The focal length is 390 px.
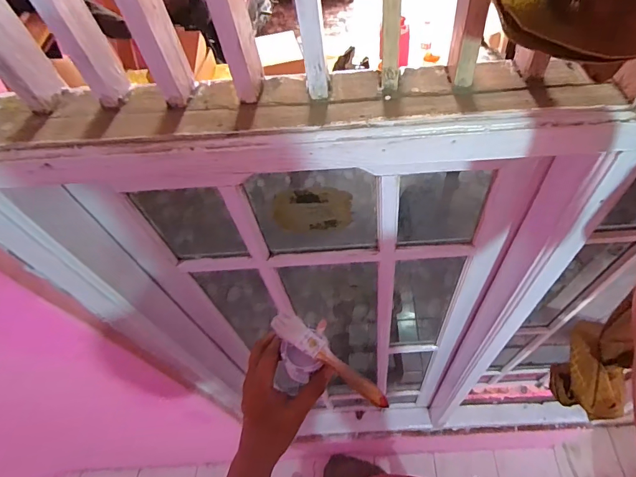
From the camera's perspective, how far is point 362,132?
13.63 inches

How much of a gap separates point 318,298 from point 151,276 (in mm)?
1413

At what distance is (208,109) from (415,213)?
0.603m

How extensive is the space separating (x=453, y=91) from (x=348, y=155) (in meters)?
0.114

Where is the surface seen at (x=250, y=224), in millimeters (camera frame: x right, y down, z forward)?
(-97, -21, 590)

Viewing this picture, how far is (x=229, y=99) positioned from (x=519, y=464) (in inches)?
90.09

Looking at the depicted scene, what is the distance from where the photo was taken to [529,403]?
5.008 feet

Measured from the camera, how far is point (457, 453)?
198.8 cm

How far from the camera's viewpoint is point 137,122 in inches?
15.06

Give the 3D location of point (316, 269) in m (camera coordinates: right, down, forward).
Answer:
(-0.002, 0.158, 2.041)

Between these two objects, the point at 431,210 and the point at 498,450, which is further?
the point at 498,450

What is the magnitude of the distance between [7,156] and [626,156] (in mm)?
571

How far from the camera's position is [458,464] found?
197.5 cm

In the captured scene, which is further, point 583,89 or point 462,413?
point 462,413

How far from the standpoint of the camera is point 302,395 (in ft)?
1.525

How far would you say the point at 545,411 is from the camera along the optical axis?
149.7cm

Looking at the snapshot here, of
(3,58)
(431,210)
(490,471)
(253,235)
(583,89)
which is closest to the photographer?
(583,89)

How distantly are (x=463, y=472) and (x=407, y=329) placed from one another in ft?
2.518

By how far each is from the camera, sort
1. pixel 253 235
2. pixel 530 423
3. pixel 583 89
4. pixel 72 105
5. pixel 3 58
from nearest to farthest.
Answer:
1. pixel 583 89
2. pixel 3 58
3. pixel 72 105
4. pixel 253 235
5. pixel 530 423

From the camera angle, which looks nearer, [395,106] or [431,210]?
[395,106]

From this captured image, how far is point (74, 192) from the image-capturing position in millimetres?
521

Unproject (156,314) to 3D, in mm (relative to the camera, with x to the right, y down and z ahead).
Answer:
(-292, 139, 756)

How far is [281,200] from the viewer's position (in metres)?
0.554
